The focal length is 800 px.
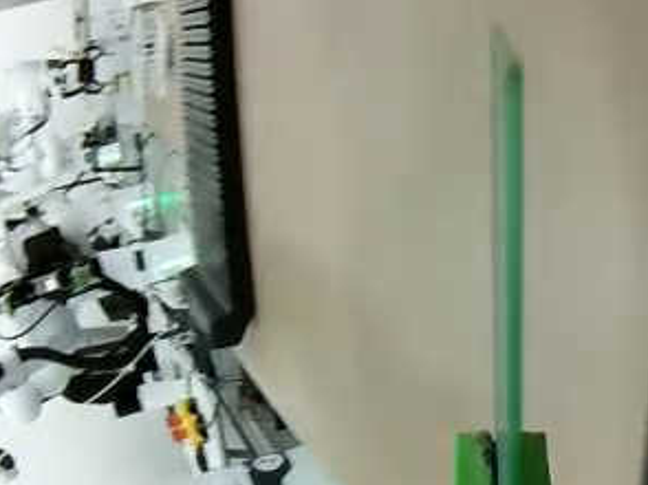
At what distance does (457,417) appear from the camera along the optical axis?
1.297ft

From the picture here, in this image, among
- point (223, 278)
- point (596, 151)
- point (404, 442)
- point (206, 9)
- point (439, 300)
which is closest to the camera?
point (596, 151)

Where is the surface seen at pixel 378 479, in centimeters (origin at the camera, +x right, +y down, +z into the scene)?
(3.4, 16.3, 52.9)

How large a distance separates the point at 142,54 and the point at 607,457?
2.307 meters

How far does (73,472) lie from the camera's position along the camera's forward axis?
4683 millimetres

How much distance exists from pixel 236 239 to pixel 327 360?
0.663ft

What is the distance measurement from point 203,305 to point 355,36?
429 mm

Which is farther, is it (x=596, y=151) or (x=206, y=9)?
(x=206, y=9)

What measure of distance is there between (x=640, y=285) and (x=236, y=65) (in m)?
0.530

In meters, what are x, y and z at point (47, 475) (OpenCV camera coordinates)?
(-1.778, 1.418, 4.657)

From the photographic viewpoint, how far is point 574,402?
11.53 inches

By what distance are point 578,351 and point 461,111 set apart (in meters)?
0.119

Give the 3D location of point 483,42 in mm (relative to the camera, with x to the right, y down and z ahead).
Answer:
(64, -83, 317)

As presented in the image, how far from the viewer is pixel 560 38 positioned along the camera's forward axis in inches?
10.49

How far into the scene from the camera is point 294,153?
58.0 centimetres

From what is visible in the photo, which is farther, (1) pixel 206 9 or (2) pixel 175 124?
(2) pixel 175 124

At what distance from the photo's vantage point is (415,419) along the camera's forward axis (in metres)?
0.446

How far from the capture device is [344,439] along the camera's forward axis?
0.583 m

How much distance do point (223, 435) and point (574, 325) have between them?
1941mm

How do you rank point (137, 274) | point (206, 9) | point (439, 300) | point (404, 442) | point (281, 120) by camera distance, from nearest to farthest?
1. point (439, 300)
2. point (404, 442)
3. point (281, 120)
4. point (206, 9)
5. point (137, 274)

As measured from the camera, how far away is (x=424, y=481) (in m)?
0.452

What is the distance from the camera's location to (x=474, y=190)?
1.125 feet

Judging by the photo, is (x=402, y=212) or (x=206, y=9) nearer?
(x=402, y=212)
